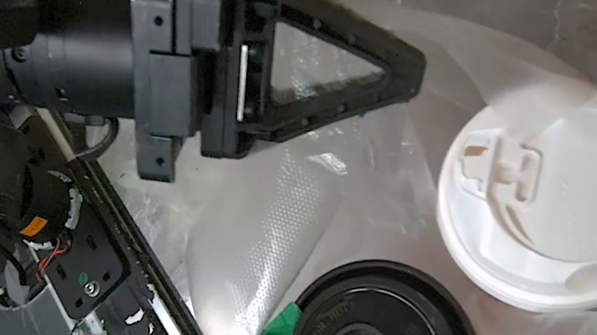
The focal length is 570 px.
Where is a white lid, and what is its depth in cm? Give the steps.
Pixel: (538, 172)
Edge pixels: (511, 303), (555, 109)
Apparent span = sqrt((555 - 511)**2 + (303 - 109)**2) = 199 px
True span ~ 7.5 cm
Distance from the camera = focal length * true span / apparent span = 570 * 7.5 / 199 = 21.5 cm
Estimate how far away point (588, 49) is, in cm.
39.6
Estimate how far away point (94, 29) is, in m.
0.21
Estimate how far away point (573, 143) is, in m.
0.22
